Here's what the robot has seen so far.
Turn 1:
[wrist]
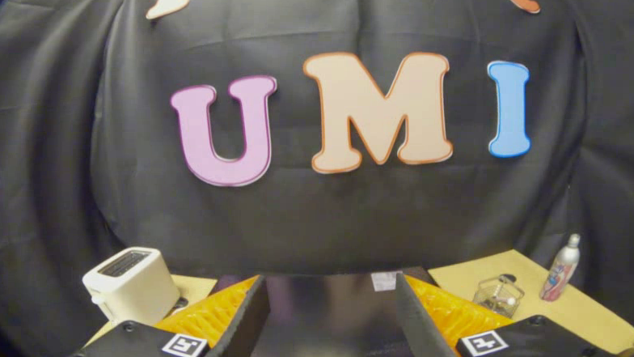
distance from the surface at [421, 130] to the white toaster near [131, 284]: 740 mm
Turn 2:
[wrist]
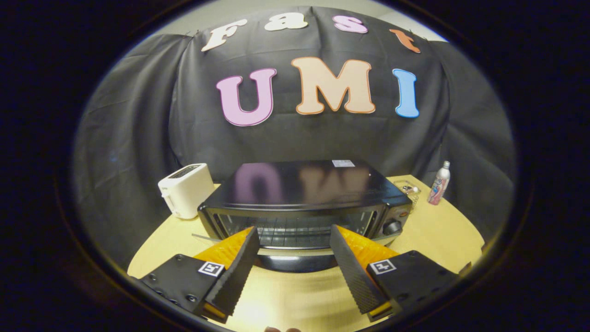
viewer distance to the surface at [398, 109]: 546 mm
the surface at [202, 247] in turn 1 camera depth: 672 mm
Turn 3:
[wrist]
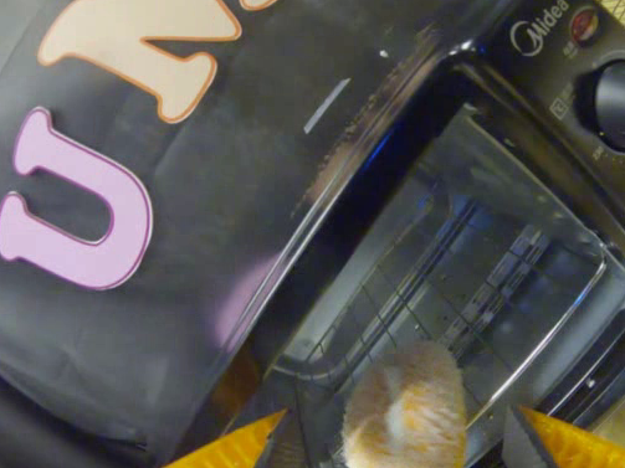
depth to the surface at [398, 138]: 106 mm
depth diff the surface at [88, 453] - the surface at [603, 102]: 525 mm
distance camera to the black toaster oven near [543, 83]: 97 mm
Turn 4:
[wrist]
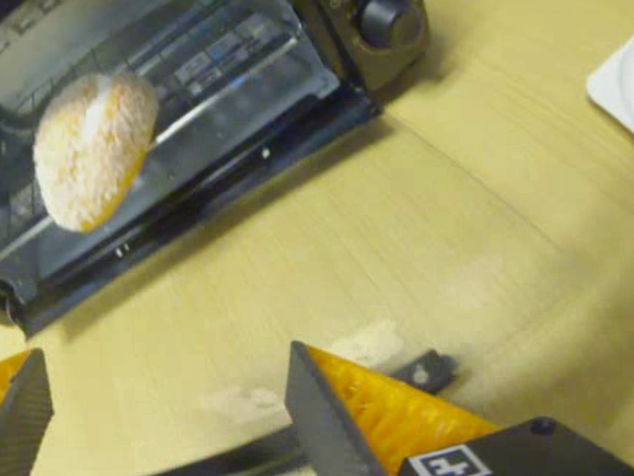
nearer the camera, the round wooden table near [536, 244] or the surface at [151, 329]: the round wooden table near [536, 244]
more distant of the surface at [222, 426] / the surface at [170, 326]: the surface at [170, 326]
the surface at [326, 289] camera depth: 241 mm
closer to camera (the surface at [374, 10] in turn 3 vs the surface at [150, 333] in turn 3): the surface at [374, 10] in turn 3
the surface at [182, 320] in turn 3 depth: 663 mm
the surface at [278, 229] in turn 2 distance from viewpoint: 330 mm
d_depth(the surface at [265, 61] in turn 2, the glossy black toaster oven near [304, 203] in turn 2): 275 mm
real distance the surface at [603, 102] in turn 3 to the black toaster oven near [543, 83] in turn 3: 23 mm
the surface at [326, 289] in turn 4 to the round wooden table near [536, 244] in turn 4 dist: 107 mm
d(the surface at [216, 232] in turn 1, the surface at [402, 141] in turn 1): 544 mm
